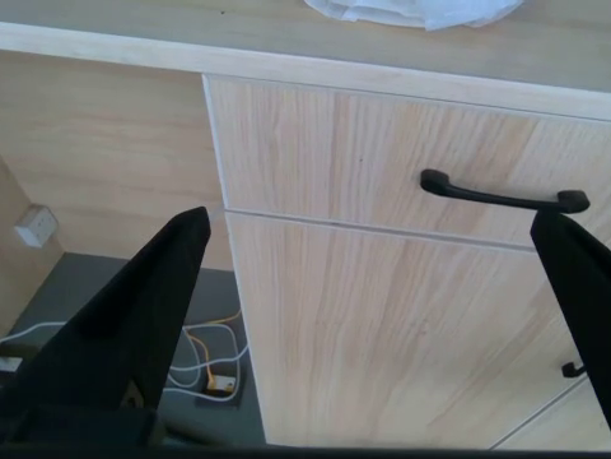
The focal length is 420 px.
Question: Is distance camera to the surface at (528, 97) smaller than 0.2 meters? Return a boolean.
Answer: false

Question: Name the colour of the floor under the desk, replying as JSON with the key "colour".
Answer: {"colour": "grey"}

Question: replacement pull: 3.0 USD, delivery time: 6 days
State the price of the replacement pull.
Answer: The replacement pull costs 3.0 USD.

Question: distance camera the drawers at pixel (357, 140)
Answer: approximately 0.322 meters

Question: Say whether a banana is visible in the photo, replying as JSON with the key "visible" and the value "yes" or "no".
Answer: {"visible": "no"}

Question: I'd like to know the distance between the surface at (528, 97) and the drawers at pixel (357, 140).
Answer: approximately 0.124 meters

Question: At what distance from the camera does the surface at (364, 176) appear?
Answer: approximately 0.345 meters

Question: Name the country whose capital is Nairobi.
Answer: Kenya

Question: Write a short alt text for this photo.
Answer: Wooden desk with cabinet and cables below

